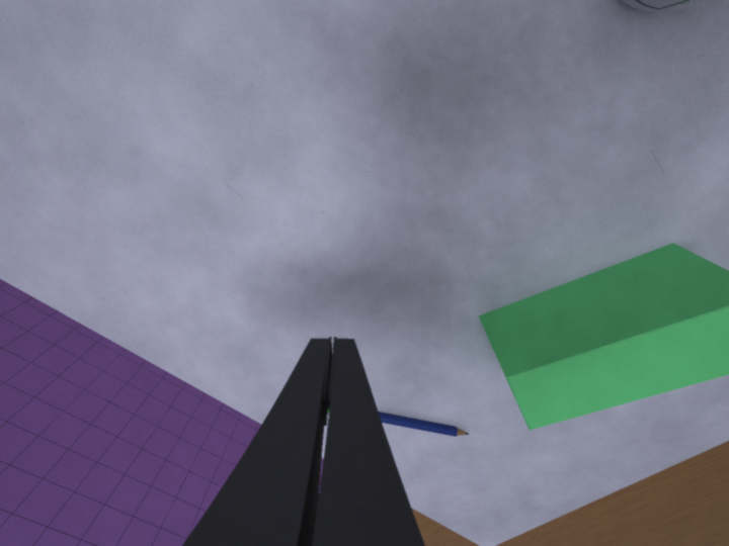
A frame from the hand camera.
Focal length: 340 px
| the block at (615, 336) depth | 0.172 m |
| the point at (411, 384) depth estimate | 0.267 m |
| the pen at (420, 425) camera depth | 0.278 m |
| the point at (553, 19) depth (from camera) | 0.157 m |
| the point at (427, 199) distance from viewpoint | 0.198 m |
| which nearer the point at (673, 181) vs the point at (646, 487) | the point at (673, 181) |
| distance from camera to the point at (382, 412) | 0.282 m |
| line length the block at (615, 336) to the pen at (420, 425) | 0.162 m |
